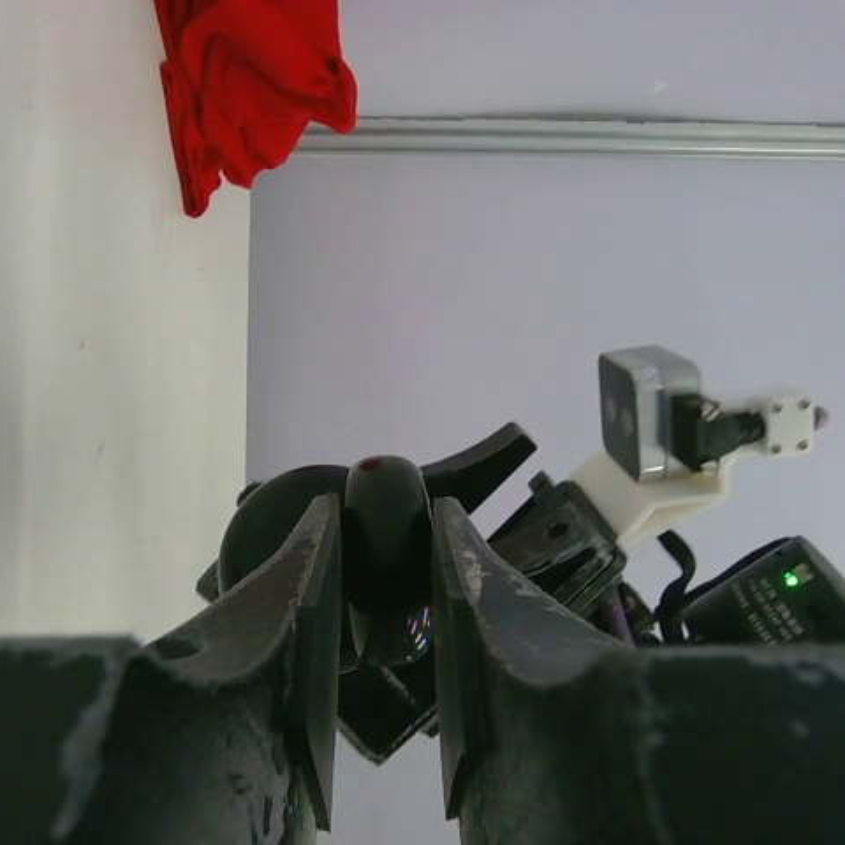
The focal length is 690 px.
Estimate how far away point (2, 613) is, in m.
0.268
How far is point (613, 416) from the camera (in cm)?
24.7
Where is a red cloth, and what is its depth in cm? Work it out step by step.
Location: (256, 69)
Edges: (168, 109), (354, 81)
Apparent size = √((354 − 168)² + (109 − 81)²) = 188 px
Physical size ≈ 12.8 cm
Distance from the camera = focal length × physical size / apparent size = 690 × 12.8 / 188 = 47.0 cm
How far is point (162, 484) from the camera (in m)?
0.460
